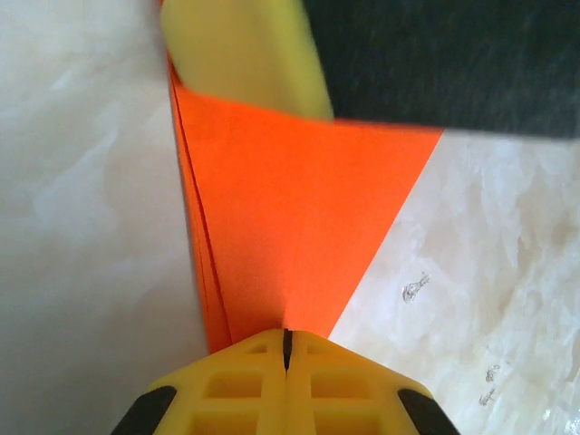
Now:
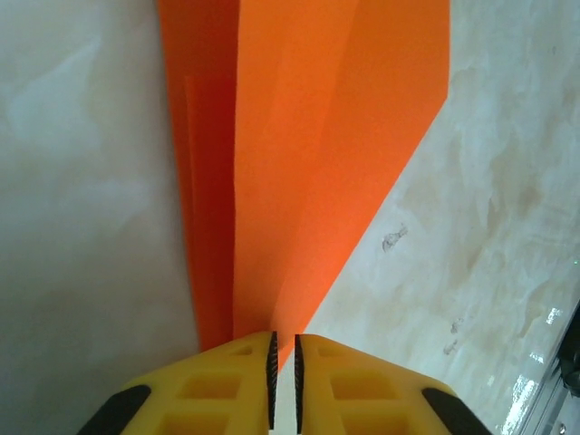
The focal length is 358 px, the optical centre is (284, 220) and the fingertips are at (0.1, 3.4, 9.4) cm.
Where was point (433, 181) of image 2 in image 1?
[454, 226]
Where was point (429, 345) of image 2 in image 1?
[462, 397]
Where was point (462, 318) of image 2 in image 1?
[498, 365]
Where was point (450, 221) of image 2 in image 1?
[476, 265]
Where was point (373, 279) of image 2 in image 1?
[395, 331]
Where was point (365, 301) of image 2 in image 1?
[388, 354]
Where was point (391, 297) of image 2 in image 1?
[415, 348]
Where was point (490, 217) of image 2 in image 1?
[521, 256]
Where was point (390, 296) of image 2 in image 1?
[414, 347]
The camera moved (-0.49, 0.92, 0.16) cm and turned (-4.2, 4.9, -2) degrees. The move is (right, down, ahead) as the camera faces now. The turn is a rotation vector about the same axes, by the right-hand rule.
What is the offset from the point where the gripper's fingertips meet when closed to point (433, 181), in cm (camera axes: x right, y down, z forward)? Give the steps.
In image 1: (454, 226)
Lens distortion: small
Without the rotation = (454, 226) rotated by (4.2, -4.9, 2) degrees = (418, 205)
Shift in y = 205 - 181 = 24 px
Pixels from centre = 205 - 220 = -15 px
Depth = (focal length × move down - pixels from centre × move ahead) / shift = (358 × 0.92 - (-15) × 0.16) / 24 = (329.36 - (-2.4)) / 24 = 331.76 / 24 = 13.8 cm
Right of the camera = (x - centre x) × depth / focal length = (433 - 284) × 13.8 / 358 = 5.7 cm
Down from the camera = (y - centre y) × depth / focal length = (181 - 220) × 13.8 / 358 = -1.5 cm
From the fingertips = (right, down, depth) - fingertips = (5.7, -1.5, 13.8) - (0.1, 3.4, 9.4) = (5.6, -4.9, 4.4) cm
Between the fingers? no
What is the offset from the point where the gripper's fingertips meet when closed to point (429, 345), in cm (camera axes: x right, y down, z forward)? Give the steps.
In image 1: (462, 397)
Lens distortion: small
Without the rotation = (462, 397) rotated by (4.2, -4.9, 2) degrees = (415, 365)
Shift in y = 365 - 345 = 20 px
Pixels from centre = 365 - 220 = 145 px
Depth = (focal length × move down - pixels from centre × move ahead) / shift = (358 × 0.92 - 145 × 0.16) / 20 = (329.36 - 23.2) / 20 = 306.16 / 20 = 15.3 cm
Right of the camera = (x - centre x) × depth / focal length = (429 - 284) × 15.3 / 358 = 6.2 cm
Down from the camera = (y - centre y) × depth / focal length = (345 - 220) × 15.3 / 358 = 5.3 cm
From the fingertips = (right, down, depth) - fingertips = (6.2, 5.3, 15.3) - (0.1, 3.4, 9.4) = (6.1, 1.9, 5.9) cm
Between the fingers? no
